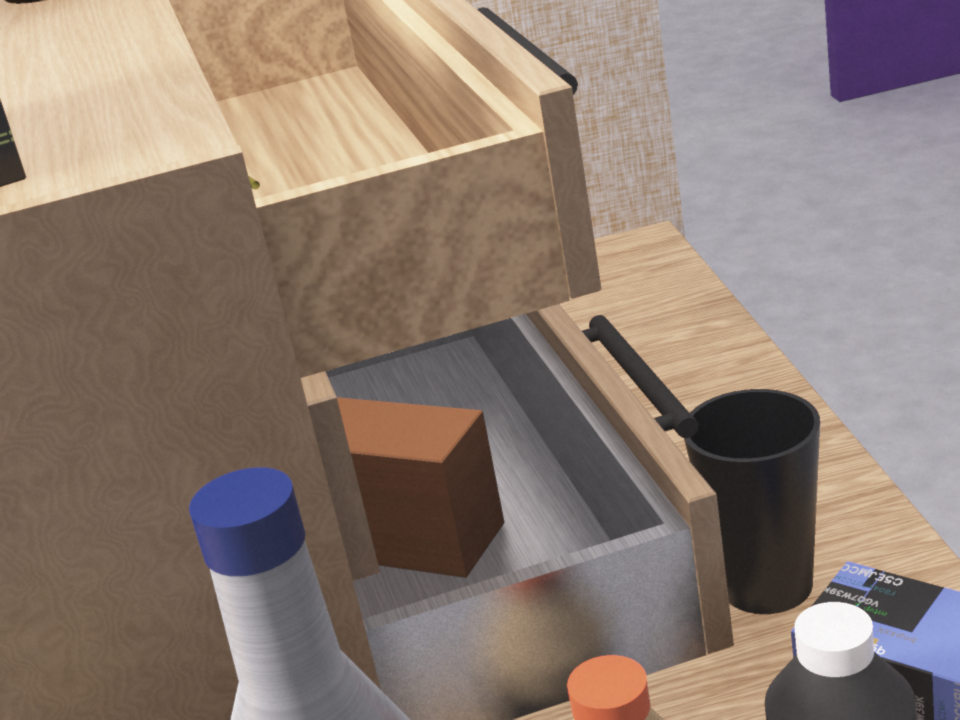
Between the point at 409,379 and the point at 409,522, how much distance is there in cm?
19.5

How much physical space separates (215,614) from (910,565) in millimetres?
430

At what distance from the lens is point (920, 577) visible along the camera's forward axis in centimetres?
83.2

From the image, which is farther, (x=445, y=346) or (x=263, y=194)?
(x=445, y=346)

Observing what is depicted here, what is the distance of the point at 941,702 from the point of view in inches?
26.33

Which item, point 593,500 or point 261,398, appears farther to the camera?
point 593,500

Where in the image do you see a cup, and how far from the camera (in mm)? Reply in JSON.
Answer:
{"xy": [762, 492], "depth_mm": 780}

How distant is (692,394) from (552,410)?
27.6 cm

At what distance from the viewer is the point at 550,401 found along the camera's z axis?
781mm

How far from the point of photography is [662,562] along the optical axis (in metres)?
0.631

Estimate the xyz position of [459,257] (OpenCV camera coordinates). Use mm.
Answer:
(-7, -36, 548)

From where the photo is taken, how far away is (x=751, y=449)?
0.840m

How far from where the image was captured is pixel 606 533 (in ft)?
2.435

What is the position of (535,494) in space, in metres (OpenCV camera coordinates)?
(0.028, 0.068, 0.782)

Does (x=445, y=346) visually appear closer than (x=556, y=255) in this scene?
No

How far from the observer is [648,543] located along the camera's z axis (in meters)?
0.625

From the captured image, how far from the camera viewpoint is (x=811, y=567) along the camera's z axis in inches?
32.55

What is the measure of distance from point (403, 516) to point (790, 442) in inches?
8.92
